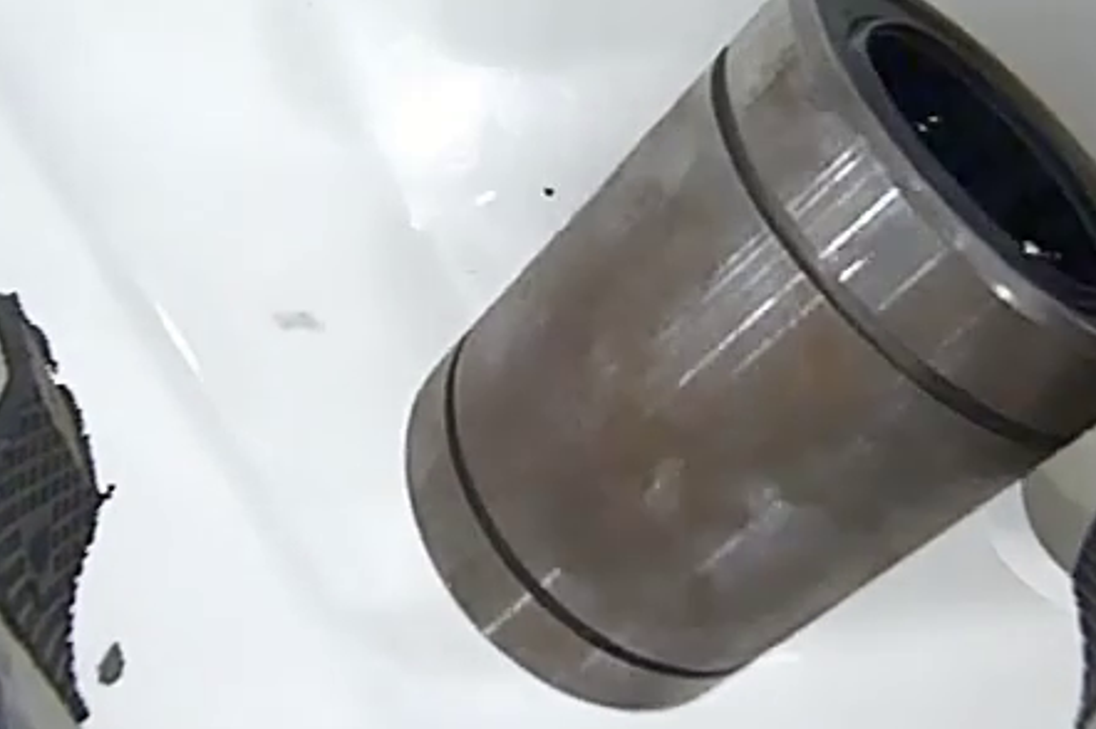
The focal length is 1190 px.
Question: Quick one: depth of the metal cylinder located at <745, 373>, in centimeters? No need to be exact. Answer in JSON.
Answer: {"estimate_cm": 11}

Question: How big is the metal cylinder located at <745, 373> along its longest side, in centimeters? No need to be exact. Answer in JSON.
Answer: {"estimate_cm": 8}

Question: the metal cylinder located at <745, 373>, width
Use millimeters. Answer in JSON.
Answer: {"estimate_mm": 47}

